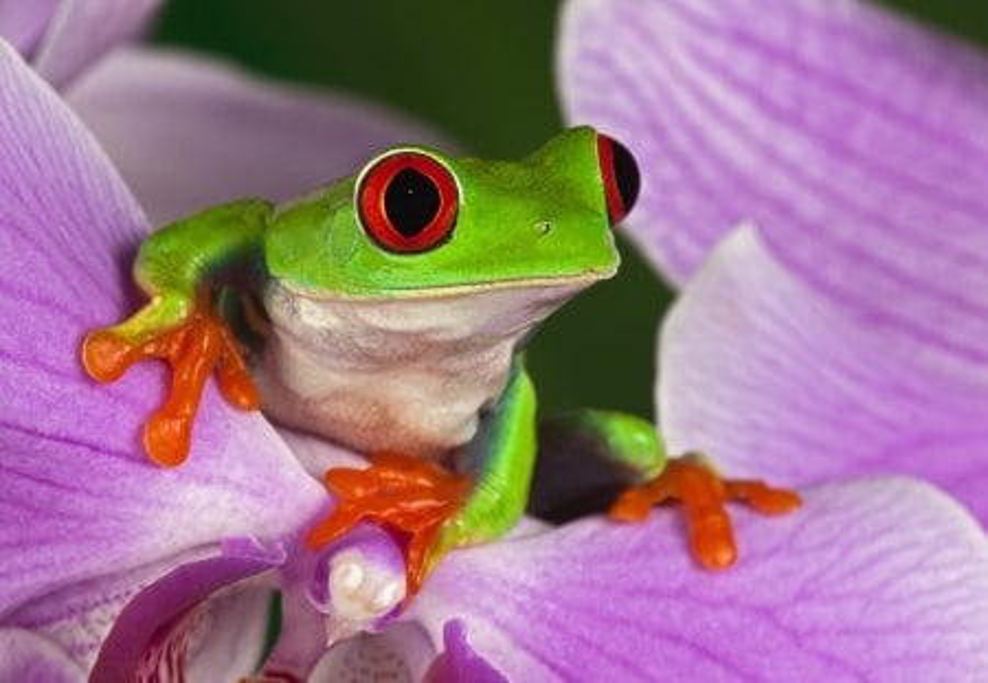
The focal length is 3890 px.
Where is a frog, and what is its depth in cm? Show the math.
Pixel: (411, 337)
Endpoints: (135, 277), (793, 495)
Size in pixels = √((793 − 135)² + (495 − 277)²) = 693 px
Actual size ≈ 4.5 cm
Distance from the camera = focal length × actual size / size in pixels = 3890 × 4.5 / 693 = 25.3 cm
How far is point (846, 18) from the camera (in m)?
0.325
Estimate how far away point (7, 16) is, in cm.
28.8
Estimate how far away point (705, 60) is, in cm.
32.3
